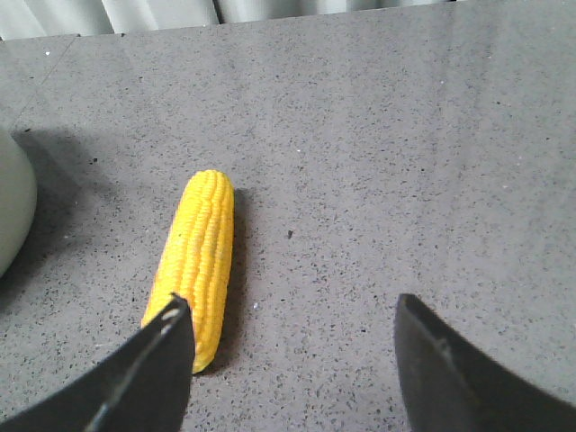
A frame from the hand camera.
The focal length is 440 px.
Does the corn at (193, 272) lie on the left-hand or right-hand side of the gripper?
Left

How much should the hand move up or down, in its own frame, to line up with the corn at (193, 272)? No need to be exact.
Down 0.07 m

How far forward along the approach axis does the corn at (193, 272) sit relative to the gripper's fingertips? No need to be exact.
0.15 m

